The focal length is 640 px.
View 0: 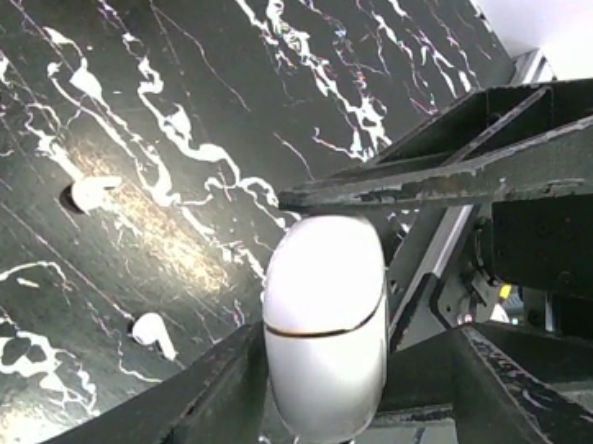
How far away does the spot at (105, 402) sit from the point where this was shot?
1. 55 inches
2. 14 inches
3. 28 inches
2
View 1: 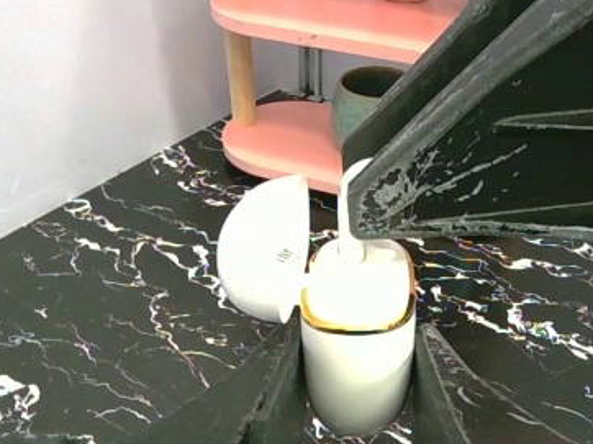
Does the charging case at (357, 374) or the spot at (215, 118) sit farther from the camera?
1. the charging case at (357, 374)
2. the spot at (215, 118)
2
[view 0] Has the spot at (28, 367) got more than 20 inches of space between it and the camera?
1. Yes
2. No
2
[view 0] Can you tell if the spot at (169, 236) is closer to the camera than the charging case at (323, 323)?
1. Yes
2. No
2
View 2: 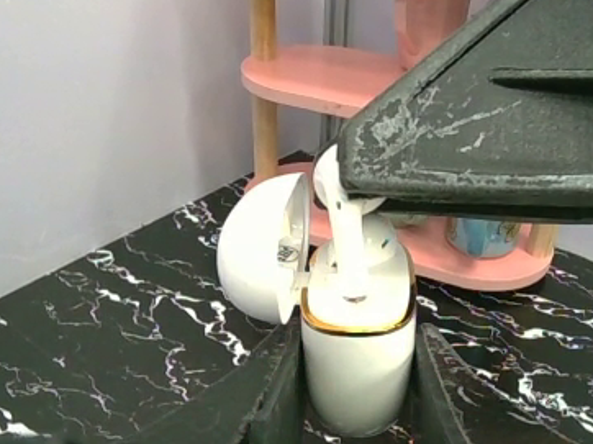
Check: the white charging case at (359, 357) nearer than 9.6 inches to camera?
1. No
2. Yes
2
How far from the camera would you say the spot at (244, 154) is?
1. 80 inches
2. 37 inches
2
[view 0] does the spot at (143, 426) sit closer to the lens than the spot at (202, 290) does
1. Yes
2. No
1
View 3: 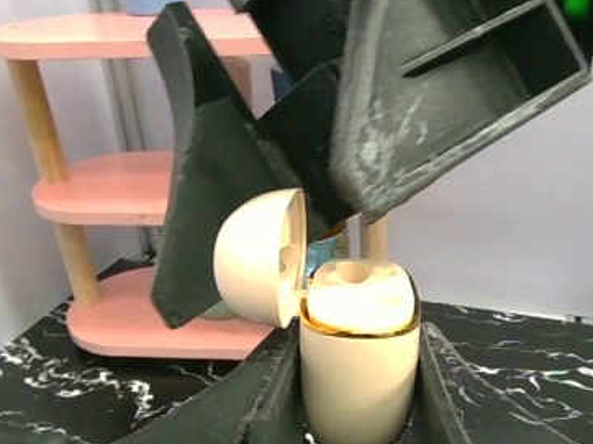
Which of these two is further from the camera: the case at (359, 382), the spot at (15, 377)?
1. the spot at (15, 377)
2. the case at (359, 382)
1
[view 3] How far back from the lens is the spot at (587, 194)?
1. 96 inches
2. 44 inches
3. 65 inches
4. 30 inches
4
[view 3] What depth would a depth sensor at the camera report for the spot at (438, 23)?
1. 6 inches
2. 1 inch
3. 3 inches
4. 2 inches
1
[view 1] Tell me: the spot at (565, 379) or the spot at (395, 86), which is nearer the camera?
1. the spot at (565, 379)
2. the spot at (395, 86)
2
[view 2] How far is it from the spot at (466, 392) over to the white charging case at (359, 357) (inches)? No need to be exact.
1 inch
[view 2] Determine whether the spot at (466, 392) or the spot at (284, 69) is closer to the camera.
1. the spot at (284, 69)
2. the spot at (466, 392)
2
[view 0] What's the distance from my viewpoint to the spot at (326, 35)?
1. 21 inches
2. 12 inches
1
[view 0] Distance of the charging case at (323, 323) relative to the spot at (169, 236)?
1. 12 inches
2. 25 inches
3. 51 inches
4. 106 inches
1
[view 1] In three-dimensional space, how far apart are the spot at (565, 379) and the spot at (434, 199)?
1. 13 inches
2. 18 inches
2
